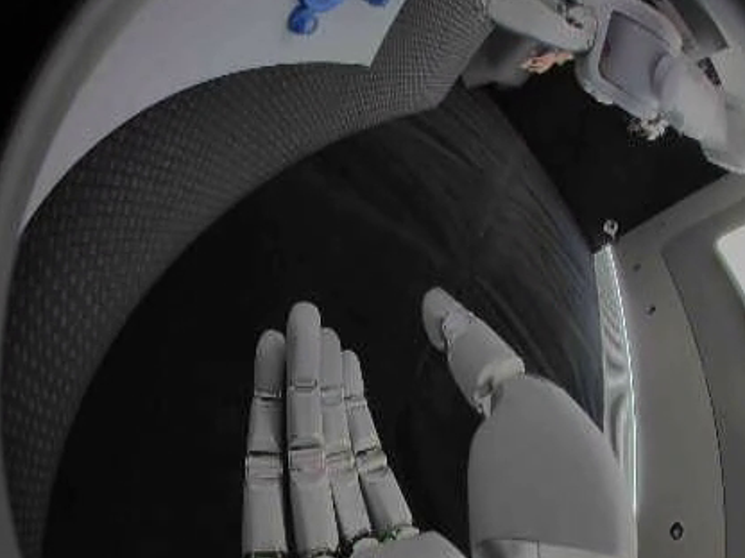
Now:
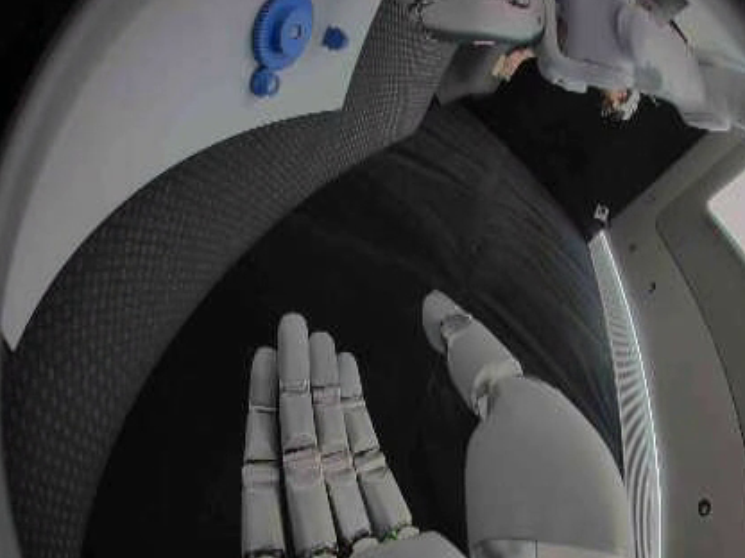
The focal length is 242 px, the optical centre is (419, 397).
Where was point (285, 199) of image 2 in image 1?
[303, 148]
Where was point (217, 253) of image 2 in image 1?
[230, 188]
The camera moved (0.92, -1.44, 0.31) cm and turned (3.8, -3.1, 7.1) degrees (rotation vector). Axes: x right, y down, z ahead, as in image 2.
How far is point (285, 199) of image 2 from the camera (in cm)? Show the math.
In image 1: (303, 148)
Lens distortion: too large to triangulate
Depth by eye ≈ 25.6 cm
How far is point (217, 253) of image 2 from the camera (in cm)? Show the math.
In image 1: (230, 188)
Lens distortion: too large to triangulate
Depth by eye ≈ 18.9 cm
